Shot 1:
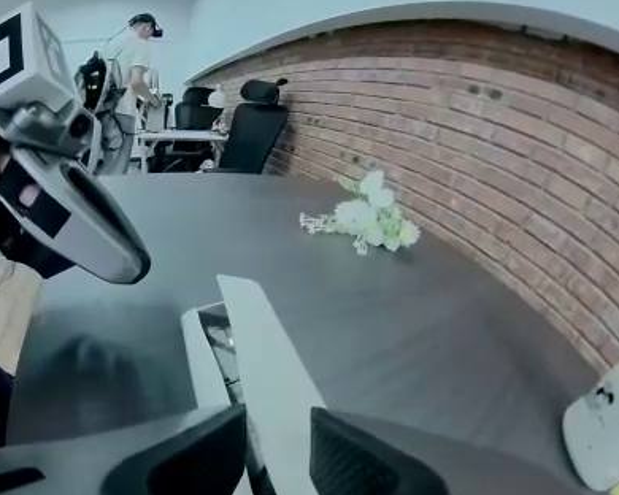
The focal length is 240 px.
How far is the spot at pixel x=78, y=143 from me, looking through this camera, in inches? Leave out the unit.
4.9

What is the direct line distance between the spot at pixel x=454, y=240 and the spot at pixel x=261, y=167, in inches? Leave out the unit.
39.5

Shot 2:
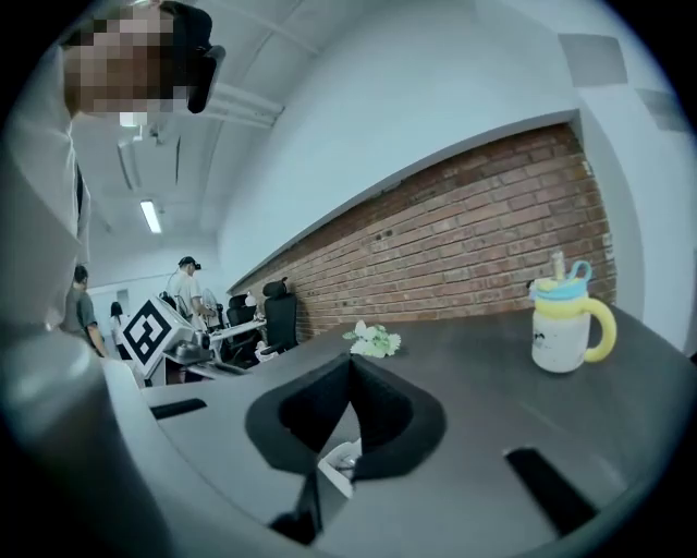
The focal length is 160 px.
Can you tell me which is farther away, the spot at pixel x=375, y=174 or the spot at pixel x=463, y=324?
spot at pixel x=375, y=174

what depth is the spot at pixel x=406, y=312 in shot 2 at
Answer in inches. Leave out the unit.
33.5

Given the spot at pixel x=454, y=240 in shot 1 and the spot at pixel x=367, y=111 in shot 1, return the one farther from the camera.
spot at pixel x=367, y=111 in shot 1

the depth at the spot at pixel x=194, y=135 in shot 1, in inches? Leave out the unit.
66.4

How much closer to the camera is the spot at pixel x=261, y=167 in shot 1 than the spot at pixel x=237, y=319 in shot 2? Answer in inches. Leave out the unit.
22.5

